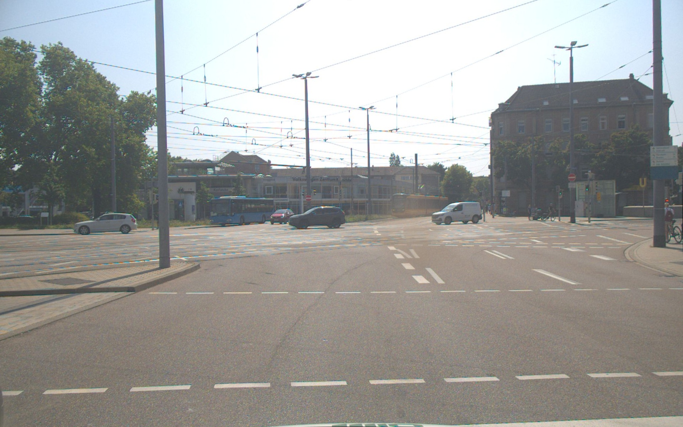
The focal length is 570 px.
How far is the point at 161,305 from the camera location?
945 cm

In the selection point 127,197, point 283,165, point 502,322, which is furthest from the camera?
point 127,197

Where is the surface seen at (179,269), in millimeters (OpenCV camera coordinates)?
(-4009, 1357, 13749)

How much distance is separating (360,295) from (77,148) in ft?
193

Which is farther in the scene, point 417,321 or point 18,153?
point 18,153

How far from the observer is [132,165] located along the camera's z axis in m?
70.9

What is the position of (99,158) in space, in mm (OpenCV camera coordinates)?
(-30709, -6145, 71222)

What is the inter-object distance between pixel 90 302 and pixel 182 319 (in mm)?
2215

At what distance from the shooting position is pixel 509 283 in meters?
12.5

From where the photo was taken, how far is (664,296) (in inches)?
415

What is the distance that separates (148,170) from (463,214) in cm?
4709

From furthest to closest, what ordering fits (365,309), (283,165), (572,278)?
(283,165) → (572,278) → (365,309)

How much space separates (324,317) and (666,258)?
13.8 metres

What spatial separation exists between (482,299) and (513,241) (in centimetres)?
1580

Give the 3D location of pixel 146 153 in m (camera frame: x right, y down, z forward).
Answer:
(-26.21, -7.00, 74.83)

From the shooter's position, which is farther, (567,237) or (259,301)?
(567,237)

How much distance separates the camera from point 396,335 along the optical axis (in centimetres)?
717

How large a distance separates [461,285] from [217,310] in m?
5.68

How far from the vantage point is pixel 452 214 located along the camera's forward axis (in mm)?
49327

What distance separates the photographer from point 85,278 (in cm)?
1203

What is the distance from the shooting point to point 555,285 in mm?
12067

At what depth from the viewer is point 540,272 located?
48.0 feet

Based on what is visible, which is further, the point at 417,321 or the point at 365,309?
the point at 365,309
